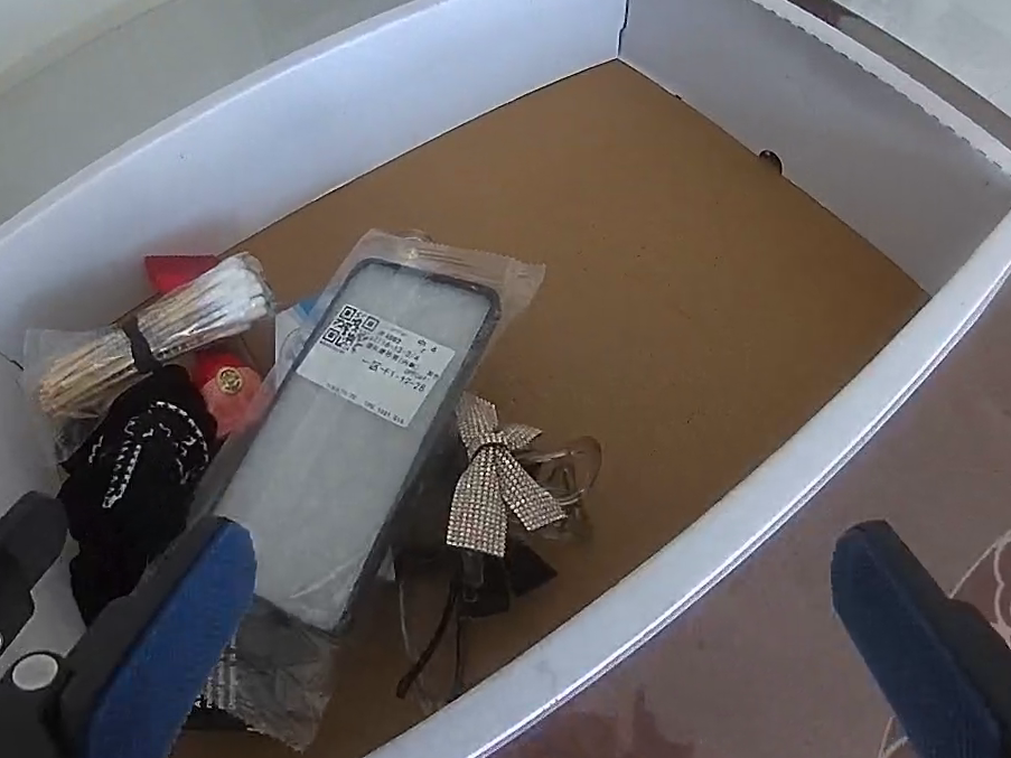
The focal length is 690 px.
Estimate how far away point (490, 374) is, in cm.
33.2
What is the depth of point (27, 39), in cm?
146.2
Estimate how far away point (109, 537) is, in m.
0.220
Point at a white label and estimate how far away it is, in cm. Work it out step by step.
Location: (373, 362)
Edges: (355, 403), (395, 325)
Size in pixels = sqrt((395 - 355)^2 + (403 - 325)^2) = 88 px
Physical size: about 3.7 cm
Distance from the camera = focal length * physical size / size in pixels = 690 * 3.7 / 88 = 29.0 cm
